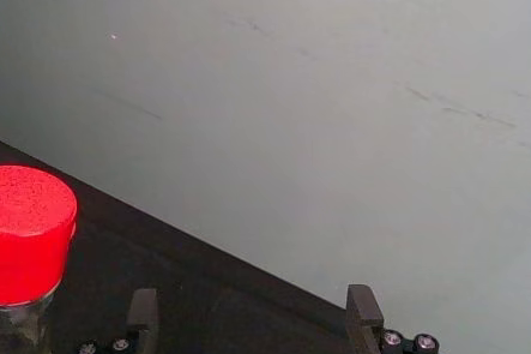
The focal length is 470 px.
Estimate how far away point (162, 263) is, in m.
0.362
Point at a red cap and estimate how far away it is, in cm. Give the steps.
Location: (8, 229)
Edges: (7, 304), (12, 165)
Size in the image = sqrt((12 - 7)^2 + (304 - 165)^2) = 139 px
Physical size ≈ 3.3 cm
Depth = focal length * physical size / size in the image = 470 * 3.3 / 139 = 11.2 cm
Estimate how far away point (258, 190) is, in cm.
69.8
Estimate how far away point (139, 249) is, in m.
0.369
